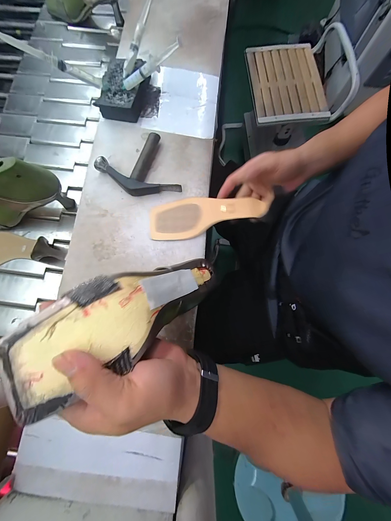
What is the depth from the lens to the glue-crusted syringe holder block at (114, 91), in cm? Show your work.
Opposite edges: (124, 60), (102, 117)
True span across the view ≈ 13.0 cm
Span in pixels = √((124 - 102)² + (117 - 60)²) = 61 px
Focal length ≈ 200 px
Distance from the camera = focal length × true span / span in pixels = 200 × 13.0 / 61 = 42.6 cm
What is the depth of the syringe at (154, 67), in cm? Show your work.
Opposite edges: (123, 88), (180, 42)
True span across the view ≈ 13.5 cm
Span in pixels = √((180 - 123)² + (88 - 42)²) = 73 px
Distance from the camera = focal length × true span / span in pixels = 200 × 13.5 / 73 = 37.0 cm
